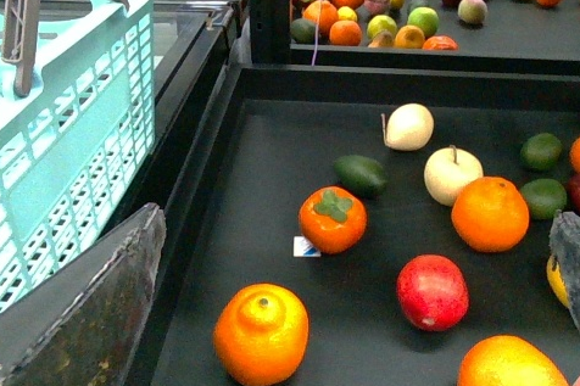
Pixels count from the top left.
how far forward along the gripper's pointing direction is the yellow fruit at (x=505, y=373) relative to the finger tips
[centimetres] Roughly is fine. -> Measured along the approach axis, the fingertips are short of the yellow fruit at (x=505, y=373) by 18 centimetres.
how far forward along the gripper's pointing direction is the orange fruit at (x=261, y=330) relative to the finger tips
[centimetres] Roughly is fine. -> Measured along the approach axis, the fingertips are short of the orange fruit at (x=261, y=330) by 22 centimetres.
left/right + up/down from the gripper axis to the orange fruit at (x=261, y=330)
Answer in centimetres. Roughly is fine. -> To line the gripper up with the orange fruit at (x=261, y=330) in its own frame, it should move 6 centimetres to the left and 32 centimetres down.
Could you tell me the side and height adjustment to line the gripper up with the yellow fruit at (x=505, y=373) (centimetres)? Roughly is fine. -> For a straight-on approach to the yellow fruit at (x=505, y=373), shift the end effector 16 centimetres to the right and 34 centimetres down.
